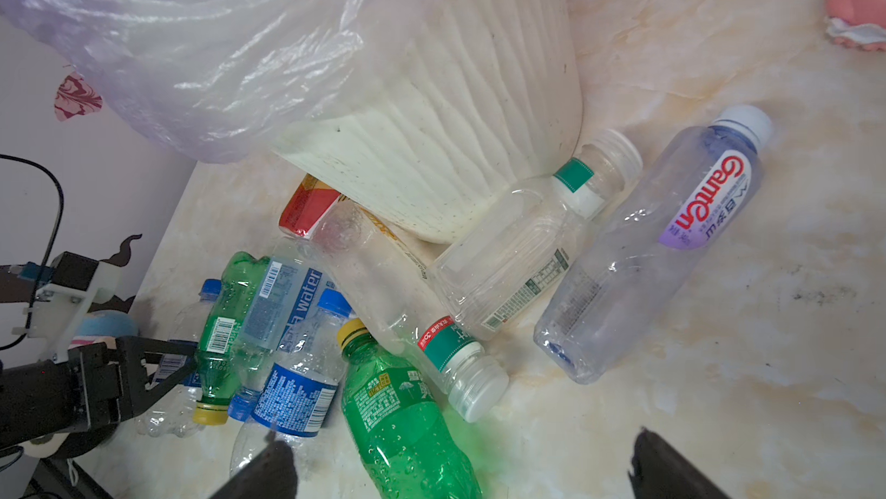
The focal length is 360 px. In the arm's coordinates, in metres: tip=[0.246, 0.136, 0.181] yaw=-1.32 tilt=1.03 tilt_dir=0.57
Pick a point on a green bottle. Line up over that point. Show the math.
Green bottle: pixel (408, 445)
Spot straight below the gripper: (594, 459)
Offset right in the picture ≈ -0.105 m
Offset up in the picture ≈ 0.007 m
Picture right, in the arm's axes = (cos(yaw), sin(yaw)) = (cos(-1.32), sin(-1.32)) = (0.248, -0.969)
Picture up, in the arm's axes = (-sin(yaw), cos(yaw)) = (0.969, 0.248)
Move = offset right × picture right + offset up × picture up = -0.105 × (0.248, -0.969) + 0.007 × (0.969, 0.248) = (-0.019, 0.103) m
Goal = tip + move = (0.246, 0.136) + (-0.019, 0.103) = (0.227, 0.239) m
Length of the move = √((-0.019)² + 0.103²) = 0.105 m
Lined up before moving (within 0.02 m)? 0.105 ≥ 0.02, so no
